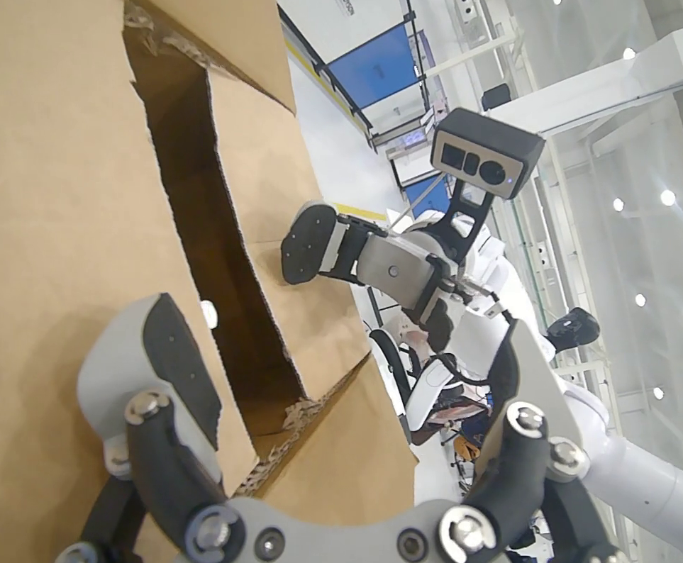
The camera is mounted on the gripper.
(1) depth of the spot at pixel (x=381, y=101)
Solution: 470.2 centimeters
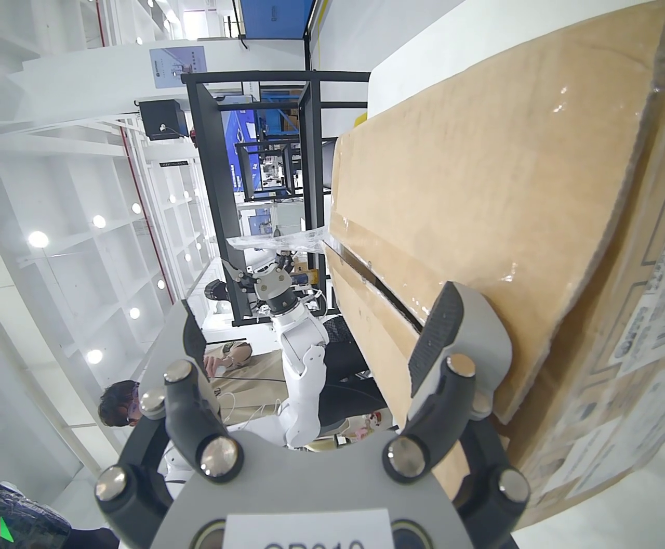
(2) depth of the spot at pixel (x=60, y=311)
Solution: 315.7 centimeters
